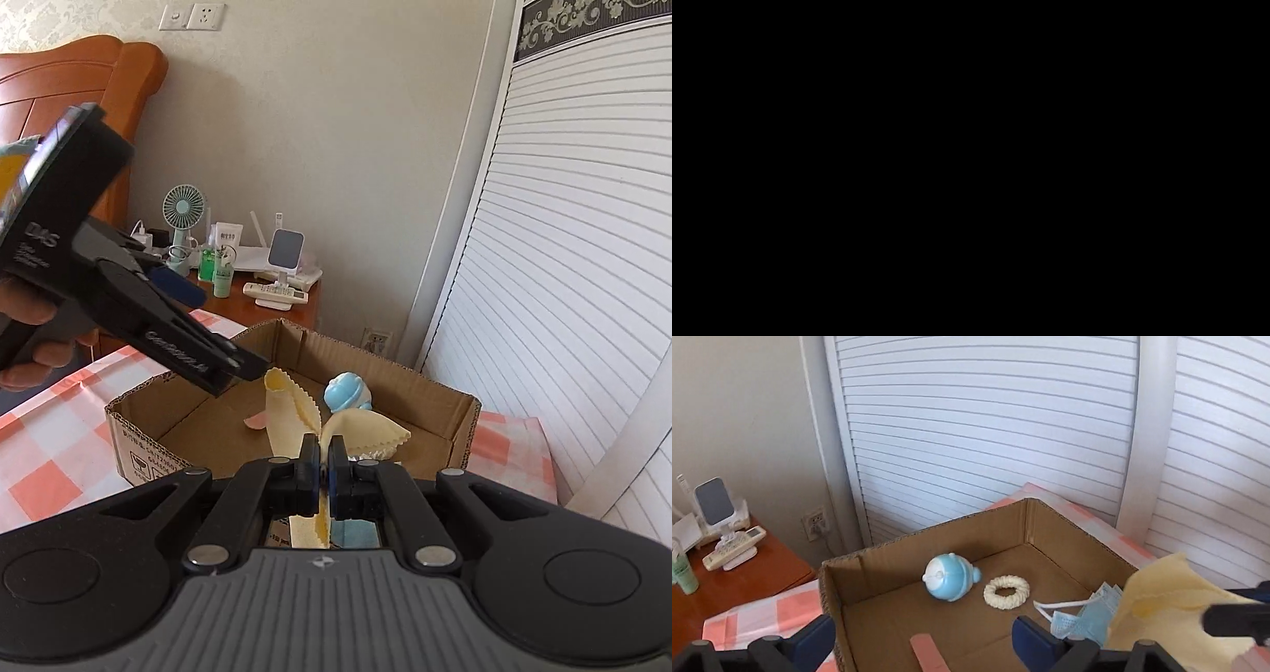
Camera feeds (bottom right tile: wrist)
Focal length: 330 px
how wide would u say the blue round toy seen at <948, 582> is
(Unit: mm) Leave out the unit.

49

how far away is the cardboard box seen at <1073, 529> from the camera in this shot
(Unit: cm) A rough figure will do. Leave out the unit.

31

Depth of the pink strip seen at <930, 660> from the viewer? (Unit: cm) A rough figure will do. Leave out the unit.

27

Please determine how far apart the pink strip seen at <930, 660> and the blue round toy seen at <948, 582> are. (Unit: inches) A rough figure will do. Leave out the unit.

3

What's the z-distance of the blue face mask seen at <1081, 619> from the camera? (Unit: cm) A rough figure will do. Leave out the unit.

22

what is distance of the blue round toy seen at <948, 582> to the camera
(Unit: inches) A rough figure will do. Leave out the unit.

12

